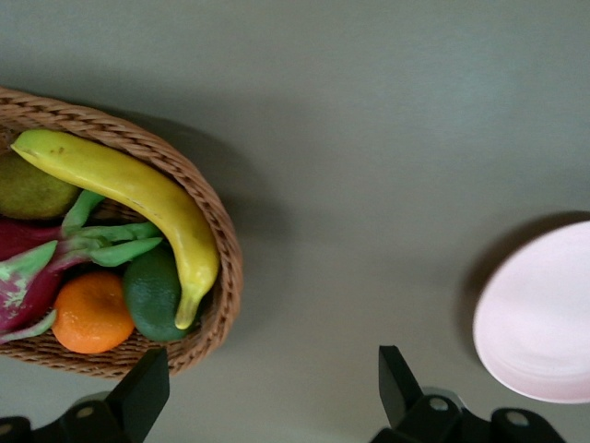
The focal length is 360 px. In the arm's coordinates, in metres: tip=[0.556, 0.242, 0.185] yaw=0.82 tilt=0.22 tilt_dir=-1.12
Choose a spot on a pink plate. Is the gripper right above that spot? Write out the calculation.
Pink plate: pixel (531, 323)
Going straight down, the gripper lands at: (299, 223)
Gap right in the image: about 0.231 m
Gap up in the image: about -0.102 m
Image right, in the arm's axes = (cos(yaw), sin(yaw)) = (cos(0.82), sin(0.82)) = (0.682, 0.731)
Image up, in the arm's axes = (-sin(yaw), cos(yaw)) = (-0.731, 0.682)
Move = gap right * image right + gap up * image up = 0.231 * (0.682, 0.731) + (-0.102) * (-0.731, 0.682) = (0.232, 0.099) m
New position = tip + move = (0.556, 0.242) + (0.232, 0.099) = (0.788, 0.341) m
Distance to move = sqrt(0.232^2 + 0.099^2) = 0.252 m
Lined up (within 0.02 m)? 0.252 >= 0.02, so no
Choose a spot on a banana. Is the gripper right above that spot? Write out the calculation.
Banana: pixel (80, 161)
Going straight down, the gripper lands at: (299, 223)
Gap right in the image: about -0.161 m
Gap up in the image: about 0.070 m
Image right, in the arm's axes = (cos(yaw), sin(yaw)) = (cos(0.82), sin(0.82)) = (0.682, 0.731)
Image up, in the arm's axes = (-sin(yaw), cos(yaw)) = (-0.731, 0.682)
Move = gap right * image right + gap up * image up = -0.161 * (0.682, 0.731) + 0.070 * (-0.731, 0.682) = (-0.161, -0.070) m
New position = tip + move = (0.556, 0.242) + (-0.161, -0.070) = (0.395, 0.172) m
Distance to move = sqrt((-0.161)^2 + (-0.070)^2) = 0.176 m
Lined up (within 0.02 m)? 0.176 >= 0.02, so no
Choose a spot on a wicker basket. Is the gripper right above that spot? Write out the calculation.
Wicker basket: pixel (23, 111)
Going straight down, the gripper lands at: (299, 223)
Gap right in the image: about -0.198 m
Gap up in the image: about 0.107 m
Image right, in the arm's axes = (cos(yaw), sin(yaw)) = (cos(0.82), sin(0.82)) = (0.682, 0.731)
Image up, in the arm's axes = (-sin(yaw), cos(yaw)) = (-0.731, 0.682)
Move = gap right * image right + gap up * image up = -0.198 * (0.682, 0.731) + 0.107 * (-0.731, 0.682) = (-0.213, -0.072) m
New position = tip + move = (0.556, 0.242) + (-0.213, -0.072) = (0.343, 0.170) m
Distance to move = sqrt((-0.213)^2 + (-0.072)^2) = 0.225 m
Lined up (within 0.02 m)? 0.225 >= 0.02, so no
